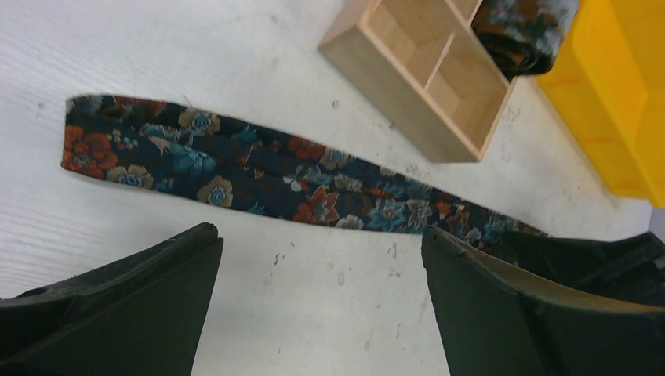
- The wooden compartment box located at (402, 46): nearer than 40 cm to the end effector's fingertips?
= Yes
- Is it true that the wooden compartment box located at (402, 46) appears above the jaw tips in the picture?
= Yes
